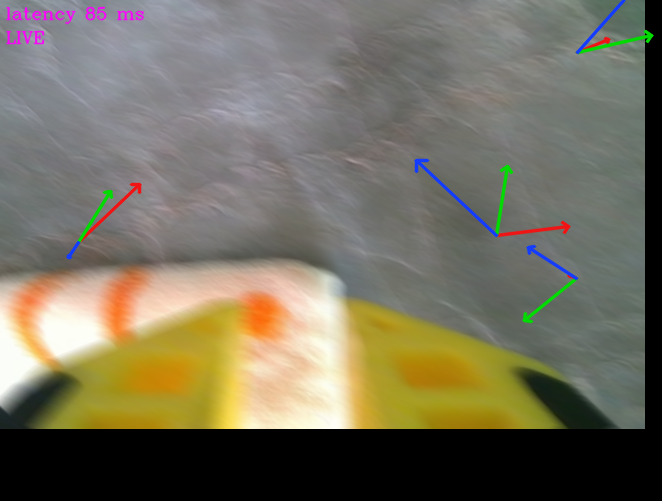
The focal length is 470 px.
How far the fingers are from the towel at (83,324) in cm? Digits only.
6.0

